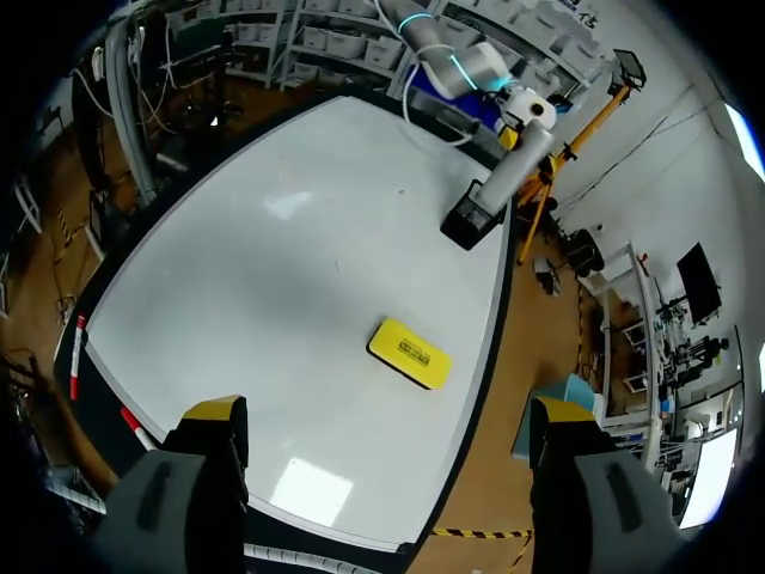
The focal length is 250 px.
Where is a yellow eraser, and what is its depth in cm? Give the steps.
Position in the image: (404, 352)
Opposite edges: (400, 371), (422, 338)
Size in pixels = √((422 − 400)² + (371 − 338)²) = 40 px
Real size ≈ 5.2 cm
Depth = focal length × real size / size in pixels = 250 × 5.2 / 40 = 32.5 cm
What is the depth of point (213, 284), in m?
0.28
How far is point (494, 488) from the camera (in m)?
1.00
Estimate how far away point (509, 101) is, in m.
0.30
